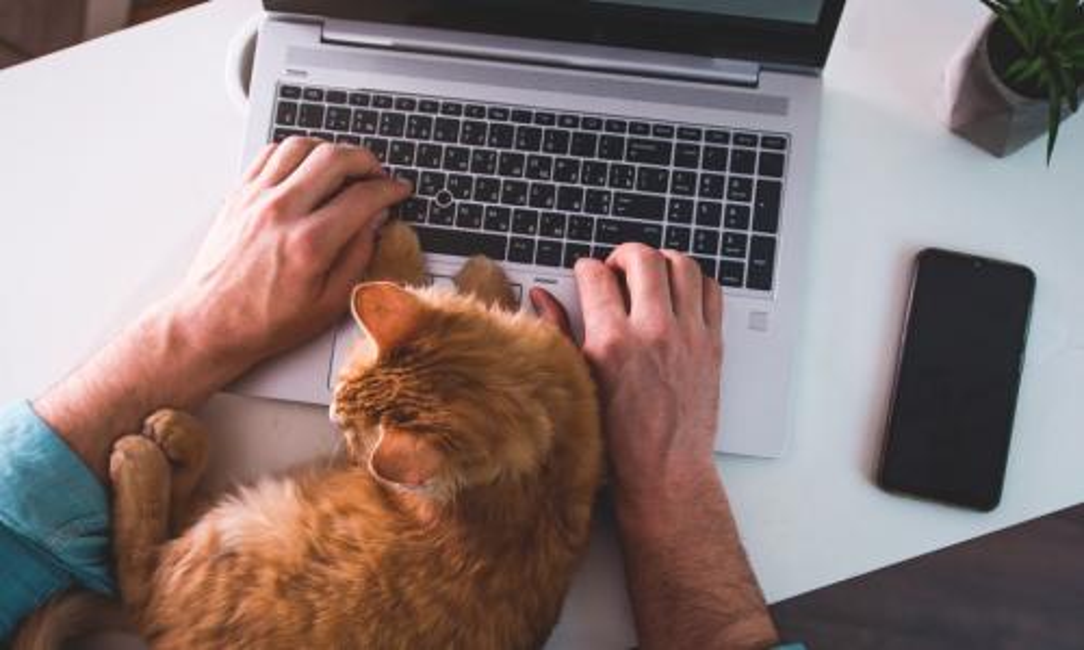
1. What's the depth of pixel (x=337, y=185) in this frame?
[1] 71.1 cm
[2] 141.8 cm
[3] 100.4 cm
[3]
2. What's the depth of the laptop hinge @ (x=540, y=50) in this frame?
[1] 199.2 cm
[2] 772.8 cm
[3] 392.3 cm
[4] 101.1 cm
[4]
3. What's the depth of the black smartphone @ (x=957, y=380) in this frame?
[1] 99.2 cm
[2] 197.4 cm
[1]
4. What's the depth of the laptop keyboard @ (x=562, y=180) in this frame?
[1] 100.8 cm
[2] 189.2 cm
[1]
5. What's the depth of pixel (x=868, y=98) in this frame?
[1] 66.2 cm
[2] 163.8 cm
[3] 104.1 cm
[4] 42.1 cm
[3]
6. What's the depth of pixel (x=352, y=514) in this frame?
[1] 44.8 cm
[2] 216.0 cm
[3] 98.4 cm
[3]
